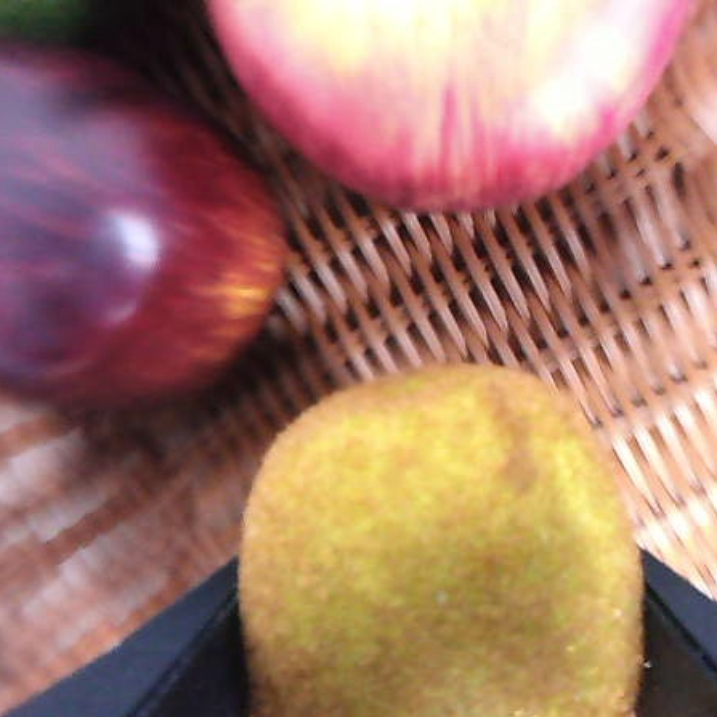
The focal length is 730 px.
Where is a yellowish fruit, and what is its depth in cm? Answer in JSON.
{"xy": [441, 560], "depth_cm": 8.4}
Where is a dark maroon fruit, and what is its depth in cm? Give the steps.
Position in the image: (81, 243)
Edges: (102, 58), (102, 403)
Size in pixels = 403 - 58 = 345 px
Physical size ≈ 5.4 cm
Depth = focal length * physical size / size in pixels = 730 * 5.4 / 345 = 11.4 cm
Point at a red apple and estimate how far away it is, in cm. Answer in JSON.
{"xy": [448, 82], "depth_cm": 8.7}
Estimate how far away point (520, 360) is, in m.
0.164
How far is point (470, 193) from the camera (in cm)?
10.0
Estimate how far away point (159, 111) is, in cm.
11.1
